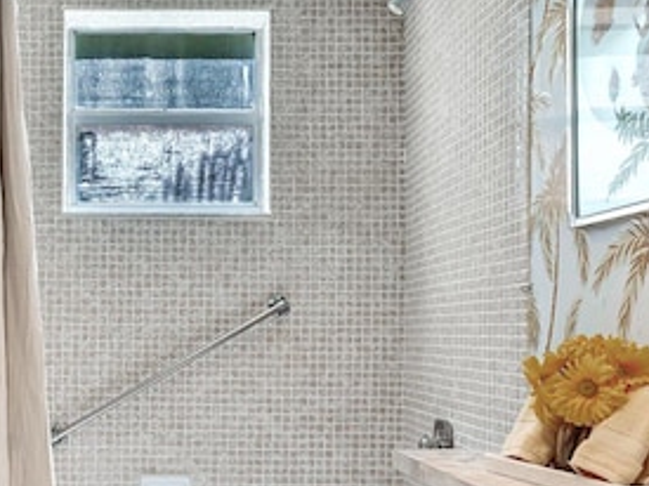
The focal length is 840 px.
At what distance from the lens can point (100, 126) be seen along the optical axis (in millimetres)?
2702

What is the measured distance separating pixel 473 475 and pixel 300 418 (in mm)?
1275

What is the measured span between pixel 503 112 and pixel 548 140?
0.25 m

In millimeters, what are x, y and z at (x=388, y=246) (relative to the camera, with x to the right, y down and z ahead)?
(190, 20, 2788)

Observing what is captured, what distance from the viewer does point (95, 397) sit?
253cm

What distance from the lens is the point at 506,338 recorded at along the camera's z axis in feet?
6.70

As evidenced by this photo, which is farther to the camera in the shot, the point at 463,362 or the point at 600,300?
the point at 463,362

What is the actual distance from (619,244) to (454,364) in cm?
81

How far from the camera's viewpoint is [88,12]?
265cm

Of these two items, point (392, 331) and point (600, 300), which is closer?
point (600, 300)

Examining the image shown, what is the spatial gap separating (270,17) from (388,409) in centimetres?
130

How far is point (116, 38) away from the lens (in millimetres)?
2762

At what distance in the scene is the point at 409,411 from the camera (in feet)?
8.72

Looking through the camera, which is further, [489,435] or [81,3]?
[81,3]

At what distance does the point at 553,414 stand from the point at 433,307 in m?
1.17

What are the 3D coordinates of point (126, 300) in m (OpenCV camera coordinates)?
(-0.62, 0.18, 2.59)

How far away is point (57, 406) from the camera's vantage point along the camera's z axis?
2.50m

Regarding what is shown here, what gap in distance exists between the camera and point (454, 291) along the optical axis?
7.77 feet

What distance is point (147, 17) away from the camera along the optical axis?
2699 mm

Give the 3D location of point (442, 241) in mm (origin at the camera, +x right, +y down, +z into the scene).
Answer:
(314, 7, 2470)

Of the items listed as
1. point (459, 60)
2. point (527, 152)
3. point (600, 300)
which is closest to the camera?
point (600, 300)

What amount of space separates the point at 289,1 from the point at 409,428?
1393mm

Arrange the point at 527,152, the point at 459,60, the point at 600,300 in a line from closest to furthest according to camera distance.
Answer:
the point at 600,300 → the point at 527,152 → the point at 459,60
